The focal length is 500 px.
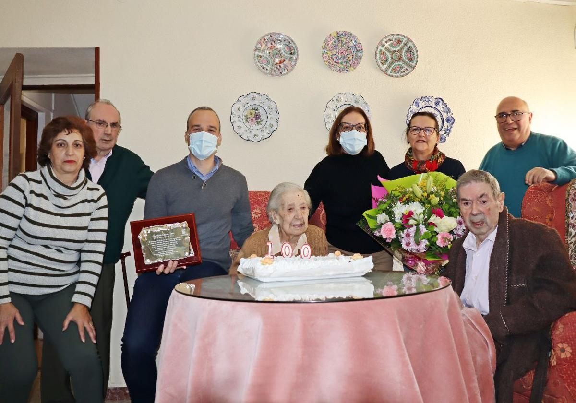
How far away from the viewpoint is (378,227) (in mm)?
2174

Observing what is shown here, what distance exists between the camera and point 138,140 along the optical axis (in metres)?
3.85

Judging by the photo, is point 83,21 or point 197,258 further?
point 83,21

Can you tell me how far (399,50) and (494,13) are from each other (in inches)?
36.6

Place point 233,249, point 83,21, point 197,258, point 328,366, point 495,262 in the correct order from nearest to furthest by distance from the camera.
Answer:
1. point 328,366
2. point 495,262
3. point 197,258
4. point 233,249
5. point 83,21

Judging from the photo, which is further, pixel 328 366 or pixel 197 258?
pixel 197 258

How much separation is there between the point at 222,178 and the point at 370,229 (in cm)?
105

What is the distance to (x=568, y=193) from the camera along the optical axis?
8.35ft

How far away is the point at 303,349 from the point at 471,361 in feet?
2.16

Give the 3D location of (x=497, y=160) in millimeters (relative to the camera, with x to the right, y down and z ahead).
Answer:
(1463, -287, 3504)

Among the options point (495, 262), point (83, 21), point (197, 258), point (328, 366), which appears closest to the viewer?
point (328, 366)

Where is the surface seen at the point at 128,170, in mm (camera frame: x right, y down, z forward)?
(-988, -192, 3100)

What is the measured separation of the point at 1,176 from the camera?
2.93 meters

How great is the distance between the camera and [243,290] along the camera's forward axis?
167 cm

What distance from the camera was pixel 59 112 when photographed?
6.23 meters

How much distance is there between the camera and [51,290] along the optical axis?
7.43ft

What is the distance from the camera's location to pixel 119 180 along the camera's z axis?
9.98 ft

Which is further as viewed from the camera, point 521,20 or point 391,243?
point 521,20

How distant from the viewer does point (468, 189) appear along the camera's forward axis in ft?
6.94

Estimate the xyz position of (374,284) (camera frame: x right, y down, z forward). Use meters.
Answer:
(0.30, 0.29, 1.76)

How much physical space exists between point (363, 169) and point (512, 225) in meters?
1.15

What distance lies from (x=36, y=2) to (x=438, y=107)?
323 cm

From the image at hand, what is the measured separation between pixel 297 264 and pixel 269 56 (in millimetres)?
2480
